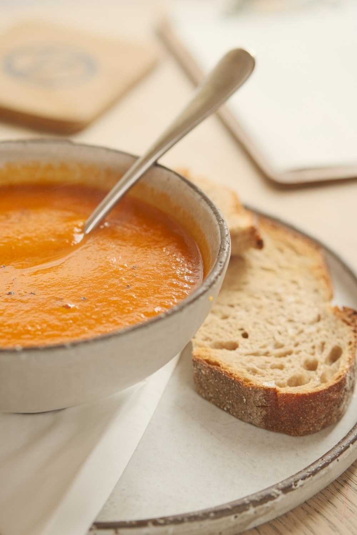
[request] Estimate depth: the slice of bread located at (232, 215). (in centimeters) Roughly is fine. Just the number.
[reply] 49
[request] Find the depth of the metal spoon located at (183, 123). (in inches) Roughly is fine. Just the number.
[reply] 17
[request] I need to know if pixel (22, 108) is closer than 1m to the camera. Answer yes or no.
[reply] yes
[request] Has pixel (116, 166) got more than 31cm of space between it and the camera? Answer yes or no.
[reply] yes
